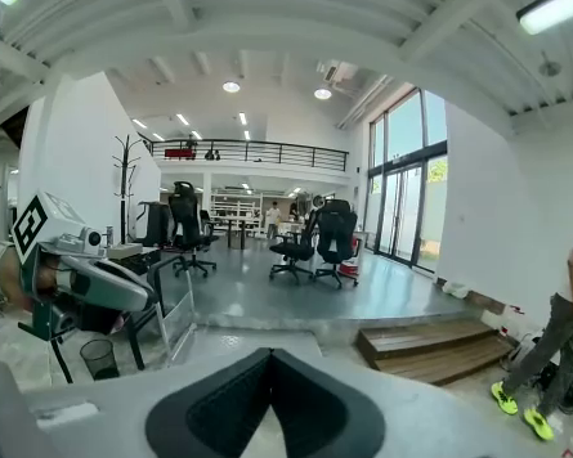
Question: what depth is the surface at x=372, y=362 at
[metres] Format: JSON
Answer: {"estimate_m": 1.316}

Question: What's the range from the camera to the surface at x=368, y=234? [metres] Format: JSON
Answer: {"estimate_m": 6.256}

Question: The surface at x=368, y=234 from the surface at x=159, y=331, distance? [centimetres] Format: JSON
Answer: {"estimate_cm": 626.4}

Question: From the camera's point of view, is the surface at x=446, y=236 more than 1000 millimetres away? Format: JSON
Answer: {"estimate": true}

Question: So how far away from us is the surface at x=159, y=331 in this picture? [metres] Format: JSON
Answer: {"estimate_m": 1.452}

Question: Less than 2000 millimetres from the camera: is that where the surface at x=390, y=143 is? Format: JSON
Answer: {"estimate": false}

